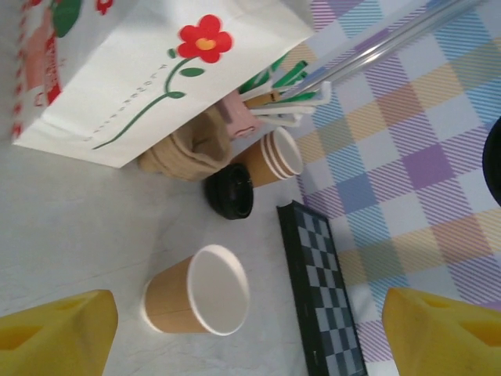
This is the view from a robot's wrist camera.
Judging from the image, the cup near (218, 299) is about 4 in long.
A gripper closing on the cup near (218, 299) needs an opening of about 3 in.
The straight-line distance between the cup near (218, 299) and the white paper bag near (113, 74) is 9 in.
